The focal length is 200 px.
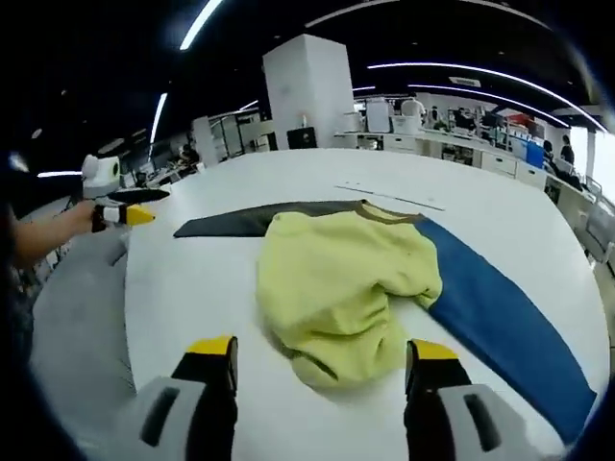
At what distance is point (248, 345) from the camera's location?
0.18 m

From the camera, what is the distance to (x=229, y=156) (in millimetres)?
5555

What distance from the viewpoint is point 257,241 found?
13.26 inches

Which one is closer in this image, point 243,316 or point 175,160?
point 243,316

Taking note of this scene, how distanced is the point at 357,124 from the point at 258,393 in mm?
2825

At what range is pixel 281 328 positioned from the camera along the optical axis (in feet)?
0.51

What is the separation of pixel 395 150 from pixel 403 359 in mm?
2384

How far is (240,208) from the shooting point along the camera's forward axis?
1.640ft

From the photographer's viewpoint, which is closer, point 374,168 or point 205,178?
point 374,168

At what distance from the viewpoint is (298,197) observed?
1.634ft

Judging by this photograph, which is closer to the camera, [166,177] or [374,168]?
[374,168]

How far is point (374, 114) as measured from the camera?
1987mm

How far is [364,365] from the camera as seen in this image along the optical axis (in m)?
0.13

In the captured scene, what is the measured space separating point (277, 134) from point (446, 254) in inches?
136.26

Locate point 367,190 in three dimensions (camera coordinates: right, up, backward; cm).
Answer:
(12.2, 13.4, -47.2)

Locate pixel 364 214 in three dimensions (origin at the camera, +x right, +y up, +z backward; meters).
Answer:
(0.086, 0.057, -0.361)

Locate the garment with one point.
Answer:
[336, 279]

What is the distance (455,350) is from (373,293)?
102 millimetres
